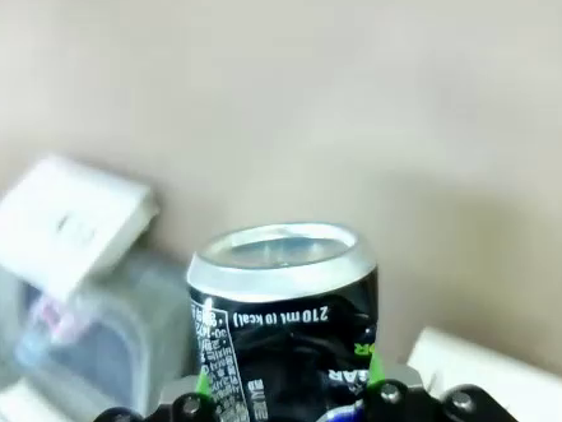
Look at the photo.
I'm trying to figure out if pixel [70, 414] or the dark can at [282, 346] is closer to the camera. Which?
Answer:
dark can at [282, 346]
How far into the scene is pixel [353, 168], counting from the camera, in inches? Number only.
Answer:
12.5
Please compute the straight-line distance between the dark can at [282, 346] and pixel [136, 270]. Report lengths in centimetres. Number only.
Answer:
28.9
